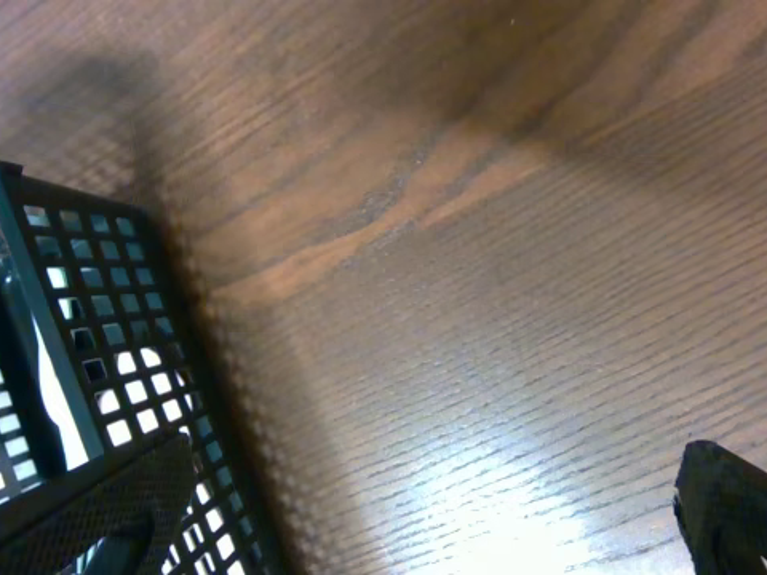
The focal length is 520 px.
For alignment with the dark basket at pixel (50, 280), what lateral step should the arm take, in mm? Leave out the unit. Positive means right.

-132

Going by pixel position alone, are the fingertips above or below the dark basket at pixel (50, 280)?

below

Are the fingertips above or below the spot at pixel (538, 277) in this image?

below

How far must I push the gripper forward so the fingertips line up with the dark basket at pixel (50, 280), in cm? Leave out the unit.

8.9

